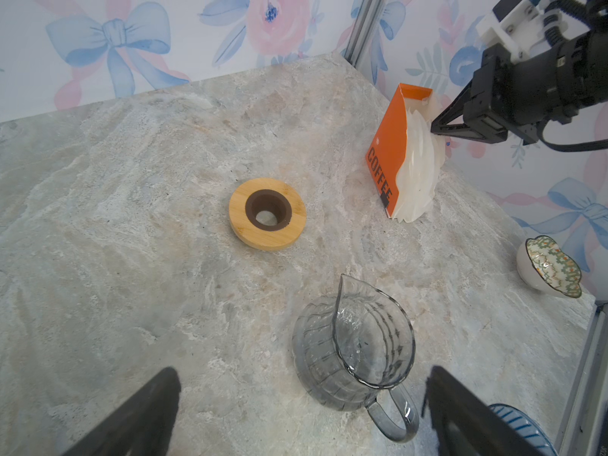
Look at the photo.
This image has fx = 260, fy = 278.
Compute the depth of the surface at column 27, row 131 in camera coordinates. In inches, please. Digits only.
12.9

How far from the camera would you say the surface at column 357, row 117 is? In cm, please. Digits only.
52.4

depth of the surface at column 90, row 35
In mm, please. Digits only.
330

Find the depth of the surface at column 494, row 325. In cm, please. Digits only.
36.8

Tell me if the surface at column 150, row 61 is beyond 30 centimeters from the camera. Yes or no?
yes

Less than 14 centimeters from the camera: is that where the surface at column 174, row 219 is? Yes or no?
no

